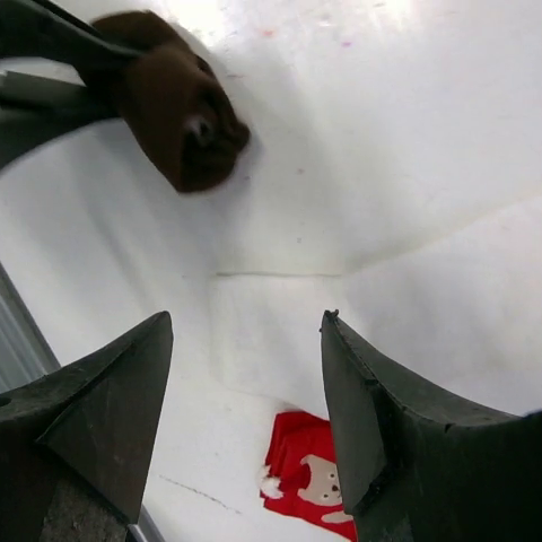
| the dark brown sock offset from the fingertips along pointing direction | 4 in |
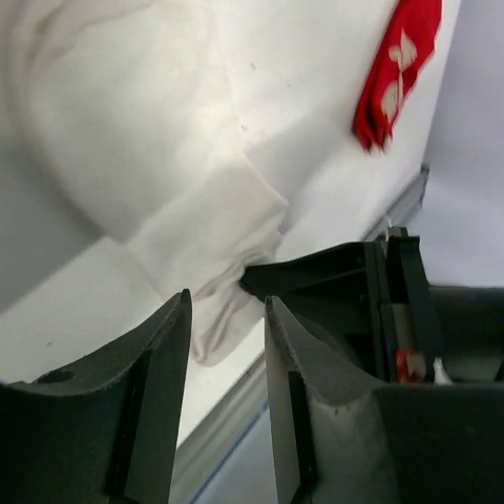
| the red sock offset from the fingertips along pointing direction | 11 in |
